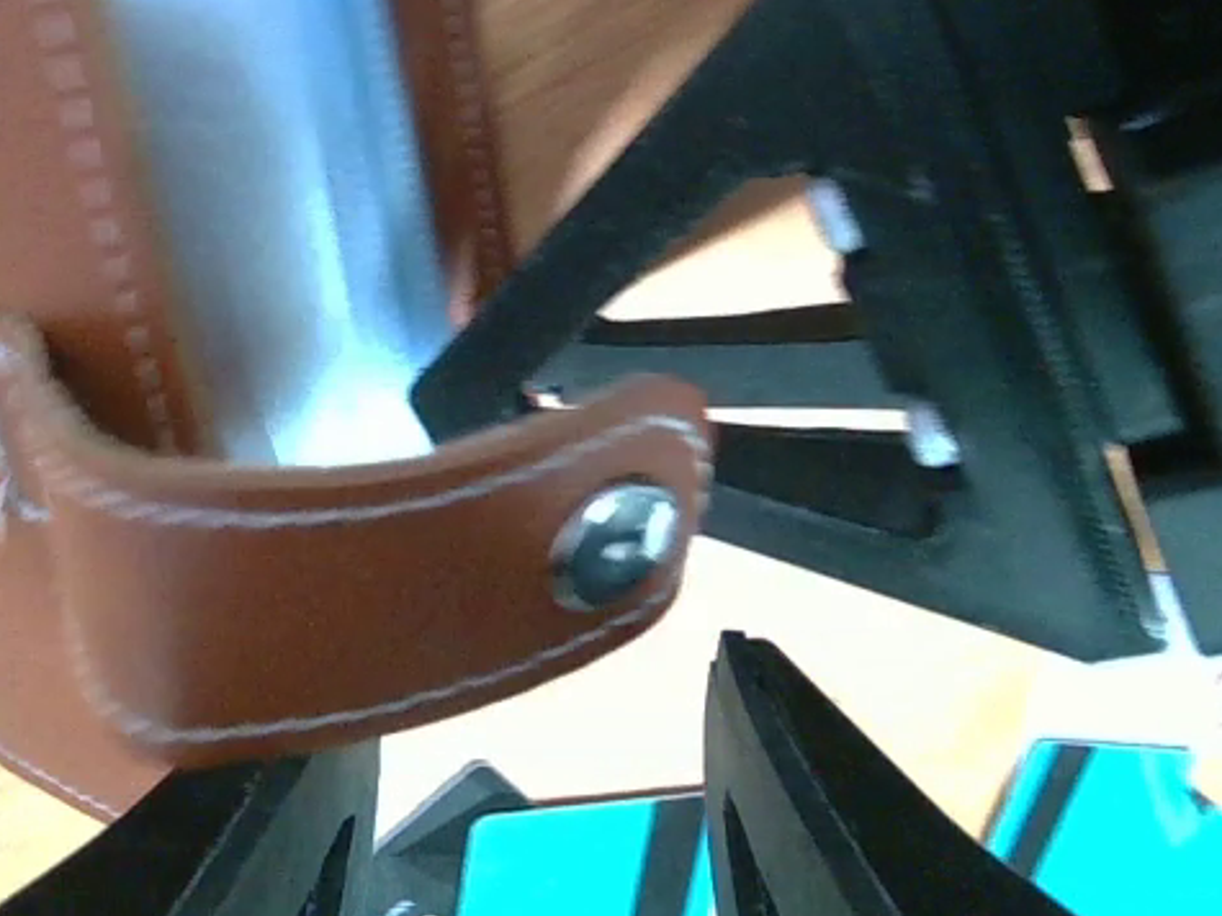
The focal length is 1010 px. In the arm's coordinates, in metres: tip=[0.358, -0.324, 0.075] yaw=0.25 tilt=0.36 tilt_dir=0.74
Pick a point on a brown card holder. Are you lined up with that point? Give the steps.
Brown card holder: at (127, 572)
Spot straight below the gripper: (412, 446)
Gap right in the image ≈ -0.033 m
Gap up in the image ≈ 0.026 m (measured in the arm's xy plane; from this camera angle, the point appears below the landing spot)
Image right, in the arm's axes = (cos(yaw), sin(yaw)) = (cos(0.25), sin(0.25)) = (0.969, 0.247)
Image up, in the arm's axes = (-sin(yaw), cos(yaw)) = (-0.247, 0.969)
Move = gap right × image right + gap up × image up = -0.033 × (0.969, 0.247) + 0.026 × (-0.247, 0.969) = (-0.038, 0.017) m
New position = tip + move = (0.358, -0.324) + (-0.038, 0.017) = (0.320, -0.307) m
Distance to move = √((-0.038)² + 0.017²) = 0.042 m
Lined up (within 0.02 m)? 0.042 ≥ 0.02, so no
